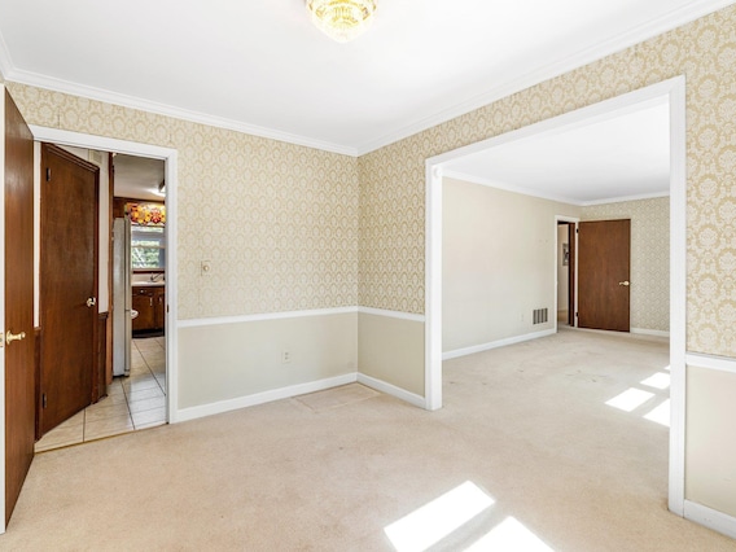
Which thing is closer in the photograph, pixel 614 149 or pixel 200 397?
pixel 200 397

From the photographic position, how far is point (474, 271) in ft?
19.1

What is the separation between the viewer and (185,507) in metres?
2.10

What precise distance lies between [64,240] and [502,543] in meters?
3.82

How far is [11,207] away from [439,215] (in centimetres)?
300

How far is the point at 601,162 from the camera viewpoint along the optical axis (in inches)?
198

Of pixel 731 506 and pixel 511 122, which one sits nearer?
pixel 731 506

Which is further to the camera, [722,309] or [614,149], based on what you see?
[614,149]

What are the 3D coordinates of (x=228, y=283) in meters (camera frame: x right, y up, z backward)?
(-1.29, -0.07, -3.53)

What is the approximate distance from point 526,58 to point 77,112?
3.21 metres

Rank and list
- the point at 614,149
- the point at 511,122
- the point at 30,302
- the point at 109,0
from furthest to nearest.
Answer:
the point at 614,149 > the point at 511,122 > the point at 30,302 > the point at 109,0

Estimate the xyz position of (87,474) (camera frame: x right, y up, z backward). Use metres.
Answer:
(-1.79, -1.27, -2.41)

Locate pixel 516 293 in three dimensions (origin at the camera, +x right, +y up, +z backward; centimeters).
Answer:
(250, -30, -659)

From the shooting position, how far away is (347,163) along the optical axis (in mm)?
4327

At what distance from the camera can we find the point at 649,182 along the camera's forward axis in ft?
20.3

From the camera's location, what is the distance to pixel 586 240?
26.2ft

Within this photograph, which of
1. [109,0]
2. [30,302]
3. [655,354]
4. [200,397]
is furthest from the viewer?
[655,354]

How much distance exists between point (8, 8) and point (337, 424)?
131 inches

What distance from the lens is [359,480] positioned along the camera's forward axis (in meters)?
2.38

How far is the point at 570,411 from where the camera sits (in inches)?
139

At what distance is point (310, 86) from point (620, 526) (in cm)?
329

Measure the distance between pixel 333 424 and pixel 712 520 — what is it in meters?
2.36

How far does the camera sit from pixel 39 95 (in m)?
2.69
